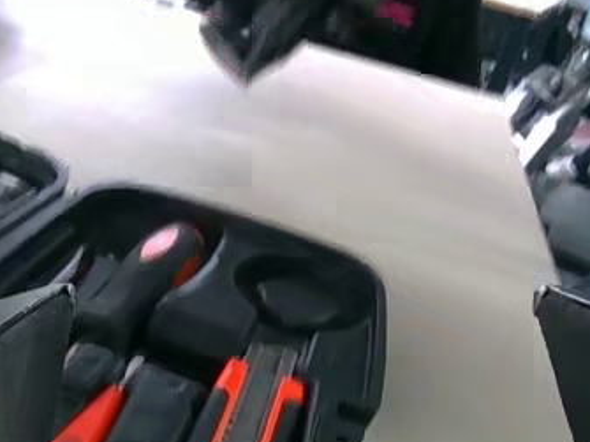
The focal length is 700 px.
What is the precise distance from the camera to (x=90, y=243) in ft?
0.943

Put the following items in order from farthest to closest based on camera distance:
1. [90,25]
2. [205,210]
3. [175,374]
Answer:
[90,25] → [205,210] → [175,374]

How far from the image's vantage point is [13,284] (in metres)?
0.236

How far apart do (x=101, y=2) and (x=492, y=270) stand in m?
0.566

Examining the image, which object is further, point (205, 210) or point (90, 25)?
point (90, 25)

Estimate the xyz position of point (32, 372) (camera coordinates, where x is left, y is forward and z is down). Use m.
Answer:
(0.032, 0.082, 0.019)

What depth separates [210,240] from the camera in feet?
1.016

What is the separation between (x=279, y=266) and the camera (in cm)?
30.4

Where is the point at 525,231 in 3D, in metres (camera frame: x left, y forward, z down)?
(-0.148, 0.456, 0.008)

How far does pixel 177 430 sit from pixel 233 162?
259 mm

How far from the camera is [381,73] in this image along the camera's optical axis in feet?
2.478

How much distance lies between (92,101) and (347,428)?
35.1 cm

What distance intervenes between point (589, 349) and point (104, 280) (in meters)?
0.203

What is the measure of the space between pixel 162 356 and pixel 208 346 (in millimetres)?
17

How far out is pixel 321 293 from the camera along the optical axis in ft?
0.972

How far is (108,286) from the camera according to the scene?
9.70 inches

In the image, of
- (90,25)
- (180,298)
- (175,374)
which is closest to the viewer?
(175,374)

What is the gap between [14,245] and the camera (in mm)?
248

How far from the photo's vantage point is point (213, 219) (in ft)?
1.030

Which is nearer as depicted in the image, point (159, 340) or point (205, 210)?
point (159, 340)

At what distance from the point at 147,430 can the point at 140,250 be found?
0.097 m

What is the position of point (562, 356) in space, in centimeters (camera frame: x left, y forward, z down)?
(-3.7, 9.8, 1.9)
